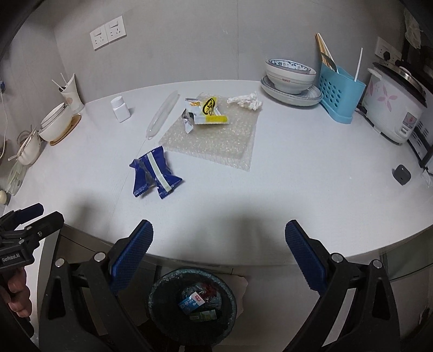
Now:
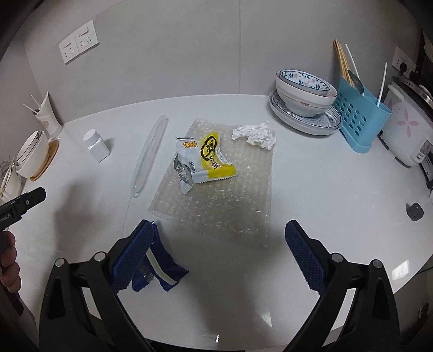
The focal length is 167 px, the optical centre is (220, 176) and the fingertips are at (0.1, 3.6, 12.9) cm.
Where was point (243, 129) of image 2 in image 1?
[237, 97]
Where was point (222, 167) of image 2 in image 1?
[217, 116]
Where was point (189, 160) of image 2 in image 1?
[193, 112]
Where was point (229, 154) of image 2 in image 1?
[224, 112]
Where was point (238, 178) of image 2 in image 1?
[229, 126]
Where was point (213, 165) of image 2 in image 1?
[210, 115]
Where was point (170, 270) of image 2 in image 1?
[169, 175]
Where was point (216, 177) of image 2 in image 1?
[211, 121]
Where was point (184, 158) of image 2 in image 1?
[190, 111]
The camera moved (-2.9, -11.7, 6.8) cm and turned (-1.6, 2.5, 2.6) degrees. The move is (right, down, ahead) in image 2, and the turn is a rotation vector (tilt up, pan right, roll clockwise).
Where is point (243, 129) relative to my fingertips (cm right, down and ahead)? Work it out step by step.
In image 1: (237, 97)
Lens distortion: too large to triangulate
Depth ≈ 30.3 cm
Right of the camera ≈ 4.4 cm
Down from the camera ≈ -8.8 cm
Offset = (right, down, depth) - fingertips = (4.4, -8.8, 30.3) - (0.1, 3.6, 12.9) = (4.3, -12.4, 17.4) cm
Between the fingers? no
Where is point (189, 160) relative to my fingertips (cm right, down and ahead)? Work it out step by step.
In image 1: (193, 112)
Lens distortion: too large to triangulate
Depth ≈ 26.1 cm
Right of the camera = (x - centre x) · depth / focal length = (189 - 220) · 26.1 / 167 = -4.8 cm
Down from the camera = (y - centre y) · depth / focal length = (160 - 176) · 26.1 / 167 = -2.5 cm
Offset = (right, down, depth) - fingertips = (-4.8, -2.5, 26.1) - (0.1, 3.6, 12.9) = (-4.9, -6.1, 13.2) cm
Between the fingers? no
